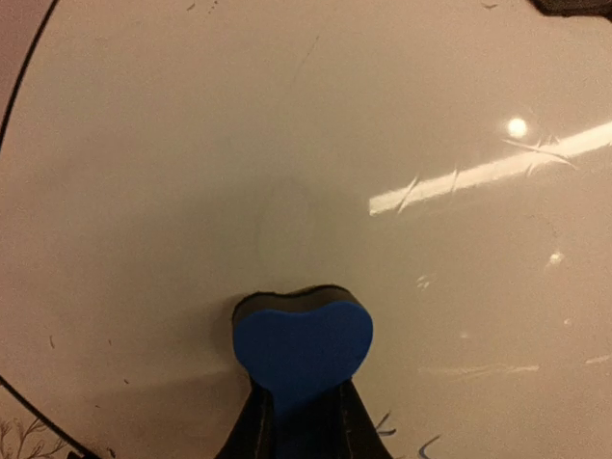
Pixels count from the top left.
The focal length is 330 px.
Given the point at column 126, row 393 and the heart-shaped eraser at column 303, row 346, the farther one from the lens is the point at column 126, row 393.
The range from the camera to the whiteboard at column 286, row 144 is 0.096 m.
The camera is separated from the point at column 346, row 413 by 0.071 m.
